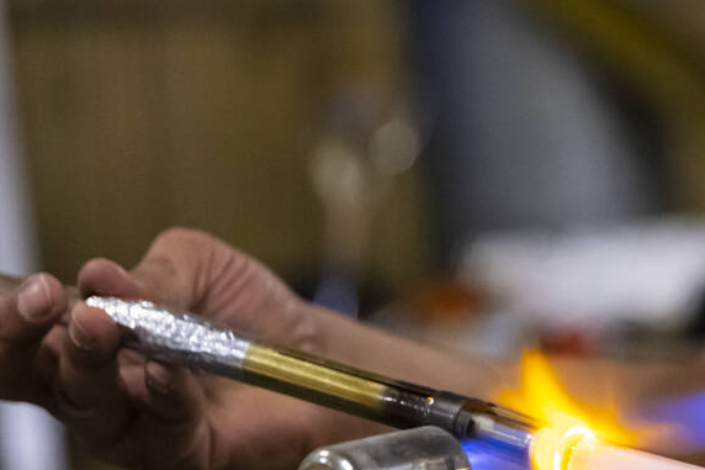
Say whether the aluminum foil wrap is located less than 0.5 meters from the camera that shot this. Reply YES or NO.
Answer: NO.
Say whether the spot at pixel <249, 422> is located less than 0.5 meters from the camera that shot this. Reply YES or NO.
Answer: NO.
Say whether the spot at pixel <42, 327> is located less than 2 meters from the camera that shot this. Reply YES or NO.
Answer: YES.
Say whether the spot at pixel <243, 454> is located less than 0.5 meters from the camera that shot this. Reply YES or NO.
Answer: NO.
Say whether the spot at pixel <197, 348> is located less than 0.4 meters from the camera that shot this. Reply YES or NO.
Answer: NO.
